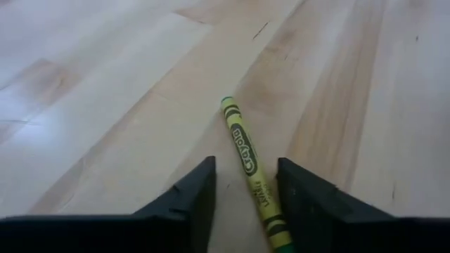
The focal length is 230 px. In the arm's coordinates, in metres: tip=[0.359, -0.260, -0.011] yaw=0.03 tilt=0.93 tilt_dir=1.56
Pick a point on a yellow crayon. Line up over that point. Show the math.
Yellow crayon: pixel (253, 172)
Going straight down, the gripper lands at: (248, 168)
Offset right in the picture ≈ 0.002 m
Offset up in the picture ≈ -0.005 m
Picture right, in the arm's axes = (cos(yaw), sin(yaw)) = (cos(0.03), sin(0.03)) = (1.000, 0.030)
Picture up, in the arm's axes = (-sin(yaw), cos(yaw)) = (-0.030, 1.000)
Move = offset right × picture right + offset up × picture up = 0.002 × (1.000, 0.030) + (-0.005) × (-0.030, 1.000) = (0.002, -0.005) m
Goal = tip + move = (0.359, -0.260) + (0.002, -0.005) = (0.361, -0.265) m
Distance to move = √(0.002² + (-0.005)²) = 0.005 m
Lined up already (within 0.02 m)? 0.005 < 0.02, so yes
